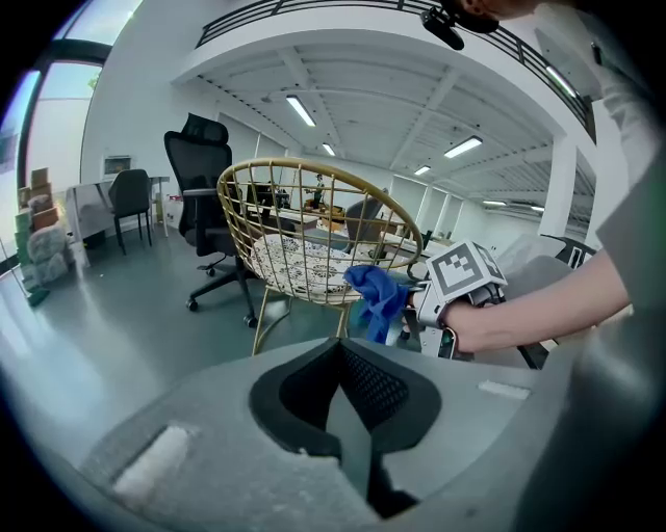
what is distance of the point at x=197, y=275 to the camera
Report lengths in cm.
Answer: Approx. 98.5 cm.
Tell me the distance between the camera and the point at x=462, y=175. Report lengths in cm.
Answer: Approx. 362.3 cm.
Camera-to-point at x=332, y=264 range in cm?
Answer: Approx. 58.5 cm.
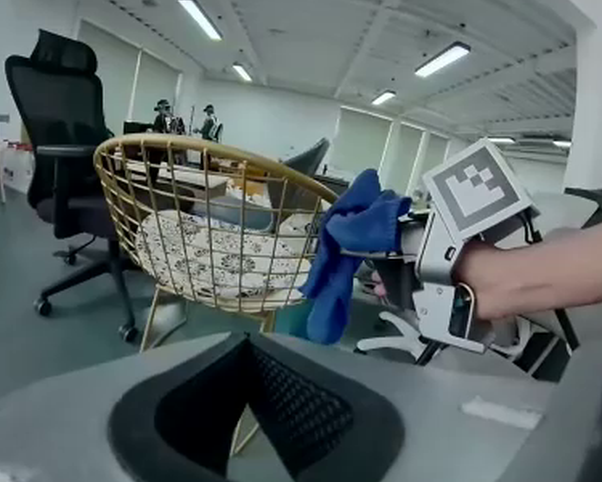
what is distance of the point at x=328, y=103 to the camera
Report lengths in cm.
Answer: Approx. 508.3 cm.
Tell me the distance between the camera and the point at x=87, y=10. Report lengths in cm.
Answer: Approx. 157.4 cm.
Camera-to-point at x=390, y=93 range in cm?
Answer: Approx. 415.2 cm.
